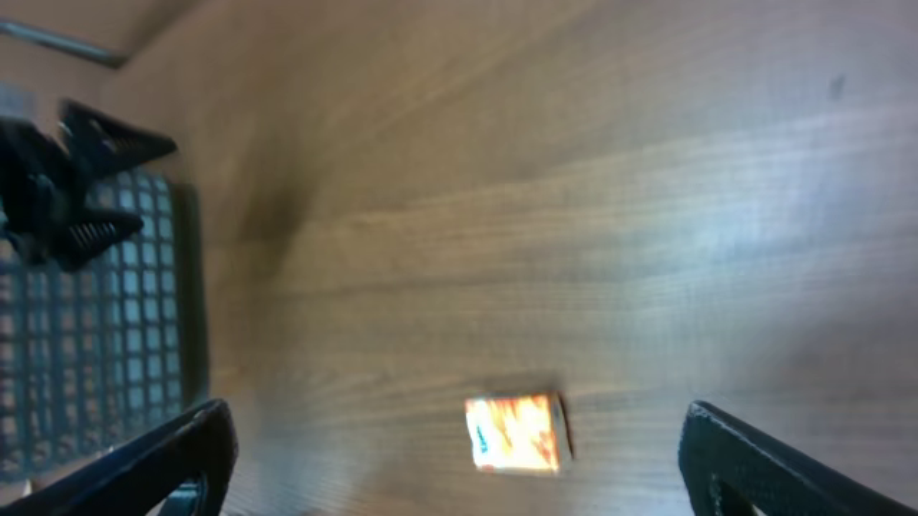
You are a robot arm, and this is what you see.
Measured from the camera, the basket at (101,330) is 0.546 m away.
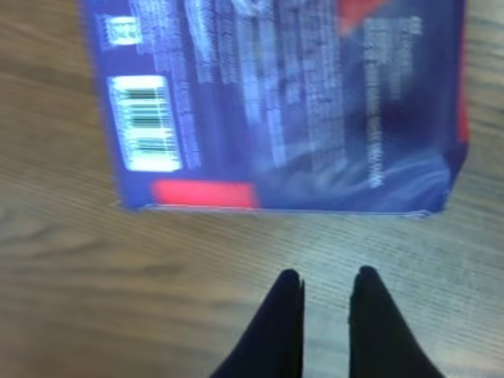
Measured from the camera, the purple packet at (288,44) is 0.120 m away.
